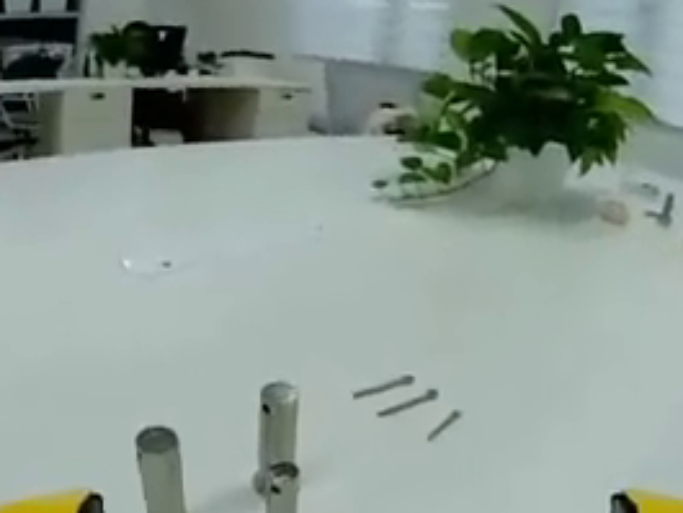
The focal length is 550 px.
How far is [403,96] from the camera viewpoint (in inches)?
76.70

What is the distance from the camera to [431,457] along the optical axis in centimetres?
31.7

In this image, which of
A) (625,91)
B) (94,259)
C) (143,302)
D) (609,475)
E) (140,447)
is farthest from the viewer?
(625,91)

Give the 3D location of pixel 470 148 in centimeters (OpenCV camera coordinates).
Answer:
(21.6, -18.2, 88.5)

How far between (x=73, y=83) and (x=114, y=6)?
2.888m

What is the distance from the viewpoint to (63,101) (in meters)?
2.618

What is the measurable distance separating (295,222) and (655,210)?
2.988 ft

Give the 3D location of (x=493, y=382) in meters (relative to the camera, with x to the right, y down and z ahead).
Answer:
(0.118, 0.098, 0.404)

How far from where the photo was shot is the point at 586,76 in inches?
33.21

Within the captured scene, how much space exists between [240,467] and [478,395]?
185mm

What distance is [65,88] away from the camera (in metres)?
2.602

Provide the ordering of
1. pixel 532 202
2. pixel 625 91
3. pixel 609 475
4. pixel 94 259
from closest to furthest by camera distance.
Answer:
pixel 609 475, pixel 94 259, pixel 532 202, pixel 625 91

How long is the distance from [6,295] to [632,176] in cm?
153.8

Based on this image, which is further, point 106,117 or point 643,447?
point 106,117

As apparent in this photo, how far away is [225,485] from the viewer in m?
0.277

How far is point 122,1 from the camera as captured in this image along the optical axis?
490.5 centimetres

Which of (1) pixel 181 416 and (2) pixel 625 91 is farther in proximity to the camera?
(2) pixel 625 91

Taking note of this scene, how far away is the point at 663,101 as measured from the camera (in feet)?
7.107

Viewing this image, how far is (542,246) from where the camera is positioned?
748mm

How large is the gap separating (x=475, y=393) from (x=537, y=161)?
0.603 metres

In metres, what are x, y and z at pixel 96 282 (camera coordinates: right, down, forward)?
(-0.235, 0.024, 0.487)

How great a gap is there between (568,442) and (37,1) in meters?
5.700
